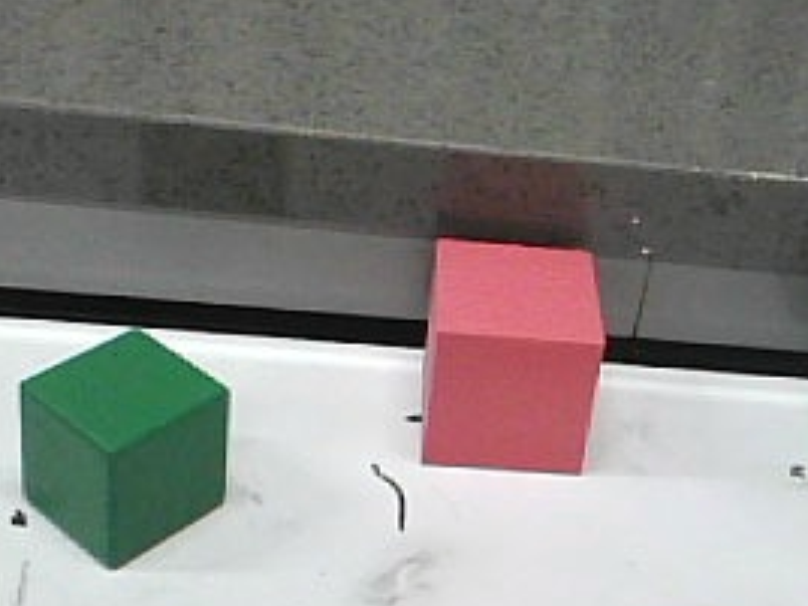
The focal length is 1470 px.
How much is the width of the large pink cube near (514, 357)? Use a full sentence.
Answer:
The large pink cube near (514, 357) has a width of 2.4 inches.
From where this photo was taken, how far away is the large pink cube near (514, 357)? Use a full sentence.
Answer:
The camera's distance to the large pink cube near (514, 357) comes out to 20.3 inches.
